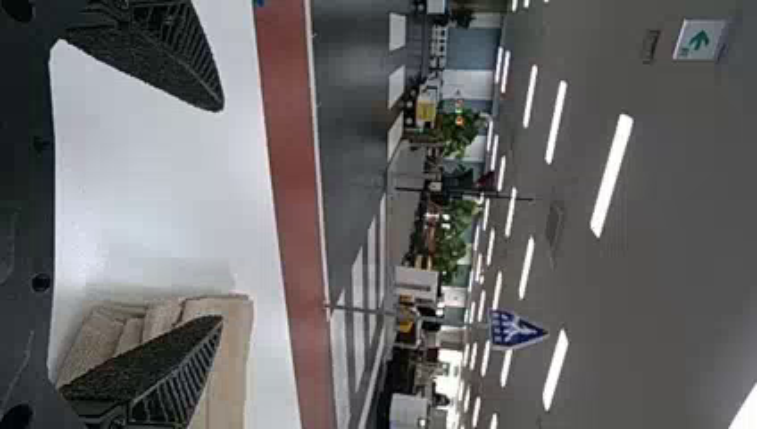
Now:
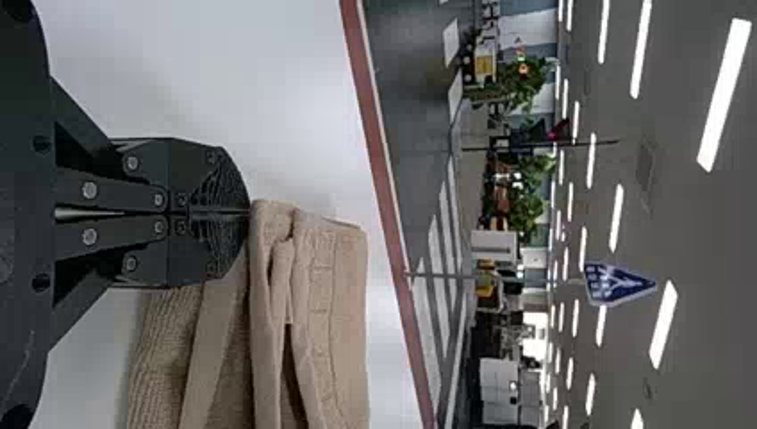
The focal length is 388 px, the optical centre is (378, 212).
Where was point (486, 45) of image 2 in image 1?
[428, 94]
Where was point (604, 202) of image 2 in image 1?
[518, 252]
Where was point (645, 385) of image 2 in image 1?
[538, 425]
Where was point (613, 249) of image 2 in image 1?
[522, 296]
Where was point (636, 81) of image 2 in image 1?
[551, 149]
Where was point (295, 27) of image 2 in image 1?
[218, 129]
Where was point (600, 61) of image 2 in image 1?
[525, 125]
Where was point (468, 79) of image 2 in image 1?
[409, 122]
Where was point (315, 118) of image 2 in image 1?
[227, 197]
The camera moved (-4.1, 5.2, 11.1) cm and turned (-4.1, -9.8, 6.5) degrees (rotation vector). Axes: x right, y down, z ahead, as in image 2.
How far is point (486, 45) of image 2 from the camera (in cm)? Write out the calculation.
In image 1: (428, 94)
Lens distortion: small
Without the rotation = (428, 94) rotated by (4.1, 9.8, -6.5) degrees = (483, 49)
Disparity in y = 49 − 45 = 4 px, too small to triangulate
Estimated depth ≈ 825.4 cm
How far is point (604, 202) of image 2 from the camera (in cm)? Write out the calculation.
In image 1: (518, 252)
Lens distortion: small
Without the rotation = (518, 252) rotated by (4.1, 9.8, -6.5) degrees = (600, 205)
Disparity in x = 600 − 604 = -4 px, too small to triangulate
Estimated depth ≈ 716.0 cm
